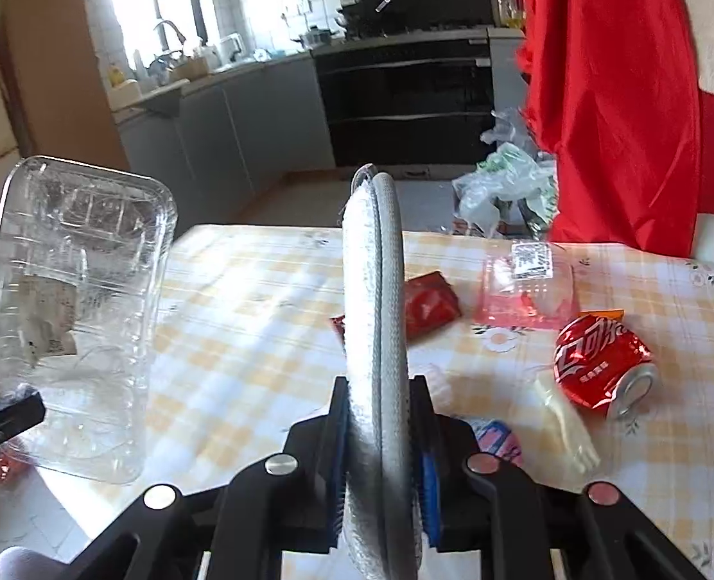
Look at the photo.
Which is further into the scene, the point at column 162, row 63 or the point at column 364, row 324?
The point at column 162, row 63
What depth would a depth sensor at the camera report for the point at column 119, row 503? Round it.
32 cm
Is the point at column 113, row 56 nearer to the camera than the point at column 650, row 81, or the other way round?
The point at column 650, row 81
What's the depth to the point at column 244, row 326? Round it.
52 cm
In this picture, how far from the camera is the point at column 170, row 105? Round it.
140 cm
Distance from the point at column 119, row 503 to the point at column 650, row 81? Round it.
77 cm
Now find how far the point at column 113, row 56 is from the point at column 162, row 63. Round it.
31 cm
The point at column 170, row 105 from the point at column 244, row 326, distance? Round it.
136 cm
